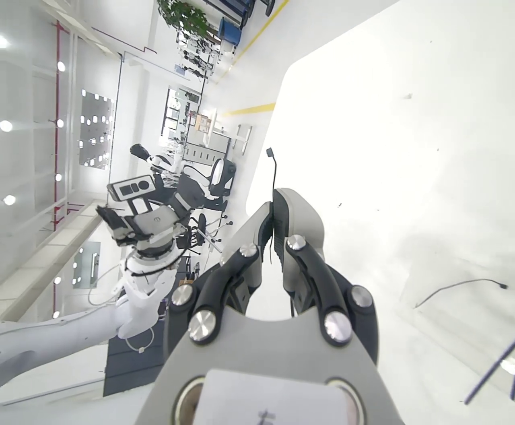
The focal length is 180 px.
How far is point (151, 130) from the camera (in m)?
6.157
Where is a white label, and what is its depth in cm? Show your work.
Location: (231, 397)
Endpoints: (200, 397), (344, 397)
Span in pixels = 344 − 200 = 144 px
True span ≈ 3.5 cm
Depth = focal length × true span ÷ span in pixels = 180 × 3.5 ÷ 144 = 4.4 cm
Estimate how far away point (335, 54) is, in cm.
44.0
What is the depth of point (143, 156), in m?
2.625
